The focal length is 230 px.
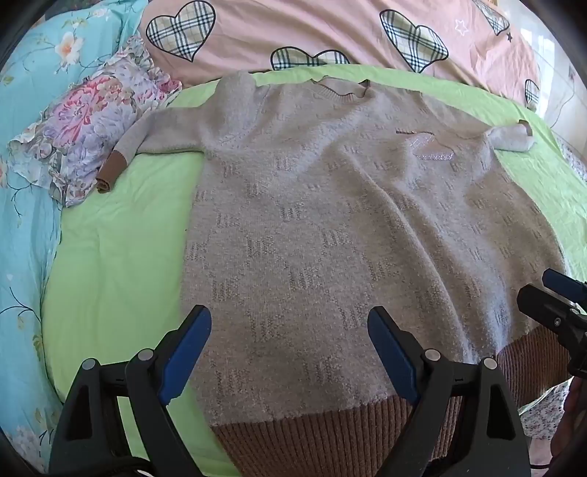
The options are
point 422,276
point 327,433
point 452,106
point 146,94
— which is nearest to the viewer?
point 327,433

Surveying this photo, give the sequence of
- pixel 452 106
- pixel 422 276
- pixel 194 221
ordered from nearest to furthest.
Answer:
pixel 422 276
pixel 194 221
pixel 452 106

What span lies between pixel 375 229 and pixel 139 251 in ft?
0.808

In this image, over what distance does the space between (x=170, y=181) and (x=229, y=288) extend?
0.649 ft

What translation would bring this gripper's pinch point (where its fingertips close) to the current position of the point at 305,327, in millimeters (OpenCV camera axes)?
(11, 22, 20)

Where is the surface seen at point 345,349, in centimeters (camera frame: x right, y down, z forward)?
(3.8, 7.0, 13.8)

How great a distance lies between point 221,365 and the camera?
137 millimetres

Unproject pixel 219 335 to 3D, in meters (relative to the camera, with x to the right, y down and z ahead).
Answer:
(-0.051, 0.066, 0.152)

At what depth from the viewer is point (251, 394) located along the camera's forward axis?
0.125 m

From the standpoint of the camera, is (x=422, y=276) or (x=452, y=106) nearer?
(x=422, y=276)

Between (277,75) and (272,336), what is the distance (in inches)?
21.56

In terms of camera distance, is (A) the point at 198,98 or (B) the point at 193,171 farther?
(A) the point at 198,98

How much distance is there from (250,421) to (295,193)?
0.207 metres

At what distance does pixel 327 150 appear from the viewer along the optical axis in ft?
0.896

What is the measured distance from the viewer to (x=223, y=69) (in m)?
0.431

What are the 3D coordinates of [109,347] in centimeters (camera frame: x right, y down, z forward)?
(-17.6, 9.9, 15.1)

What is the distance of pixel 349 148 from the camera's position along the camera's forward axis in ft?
0.903

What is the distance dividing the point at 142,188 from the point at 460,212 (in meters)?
0.428

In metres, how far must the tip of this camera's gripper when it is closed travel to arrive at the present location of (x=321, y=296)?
0.042

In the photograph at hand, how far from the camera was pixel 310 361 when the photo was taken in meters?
0.136

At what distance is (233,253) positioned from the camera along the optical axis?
0.193 m

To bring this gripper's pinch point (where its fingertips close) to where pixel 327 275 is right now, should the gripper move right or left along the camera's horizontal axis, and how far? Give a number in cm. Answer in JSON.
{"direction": "right", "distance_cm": 3.0}

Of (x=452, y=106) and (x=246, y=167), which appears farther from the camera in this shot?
(x=452, y=106)

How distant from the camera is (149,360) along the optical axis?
63 millimetres

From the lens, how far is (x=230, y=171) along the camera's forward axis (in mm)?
255

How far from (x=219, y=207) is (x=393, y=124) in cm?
30.9

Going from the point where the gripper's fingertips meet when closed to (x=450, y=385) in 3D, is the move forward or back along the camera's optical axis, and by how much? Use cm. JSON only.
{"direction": "back", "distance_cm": 8.2}
